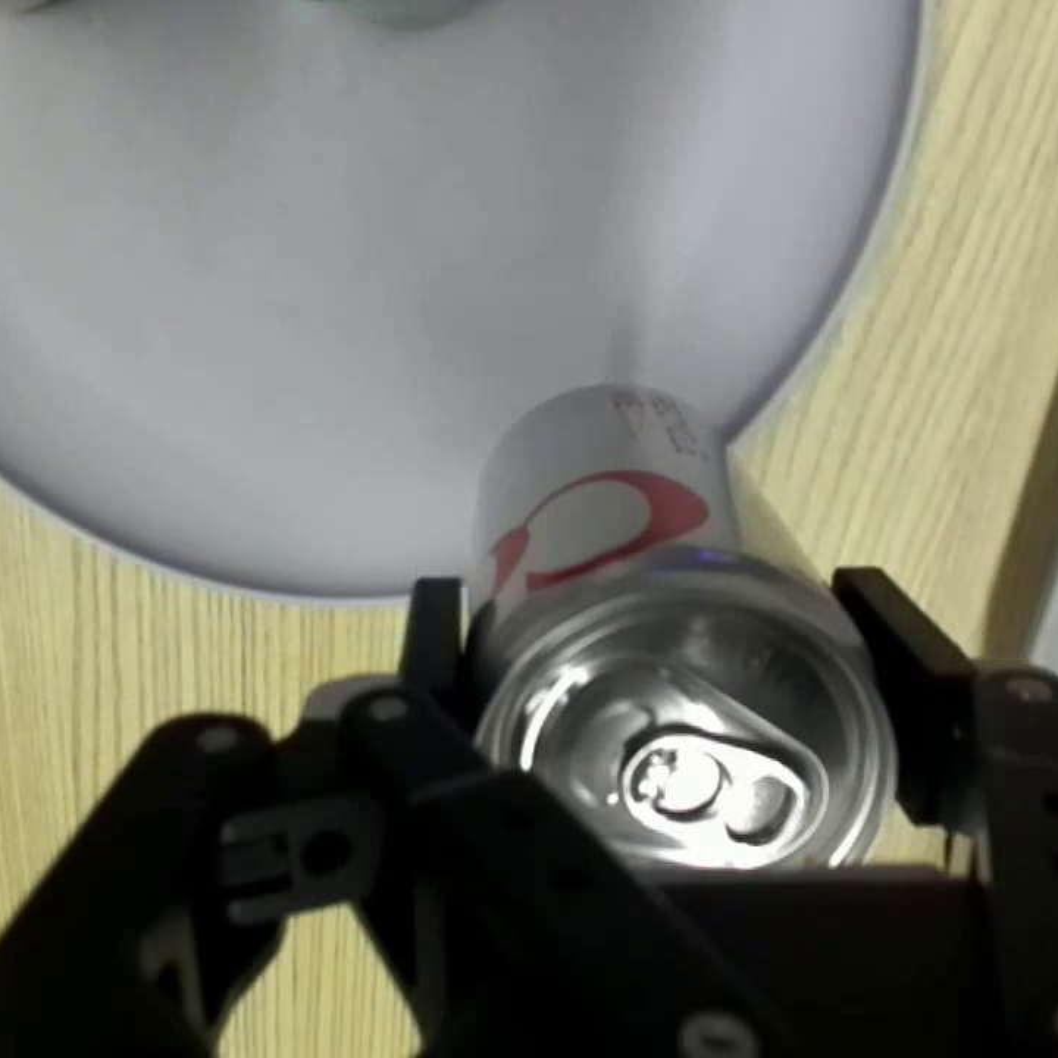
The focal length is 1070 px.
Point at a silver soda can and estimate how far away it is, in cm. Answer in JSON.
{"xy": [672, 670], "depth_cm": 13.5}
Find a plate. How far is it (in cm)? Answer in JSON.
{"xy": [235, 240], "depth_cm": 26.5}
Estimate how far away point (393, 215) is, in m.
0.260
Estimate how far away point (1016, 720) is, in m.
0.115
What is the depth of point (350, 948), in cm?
35.7
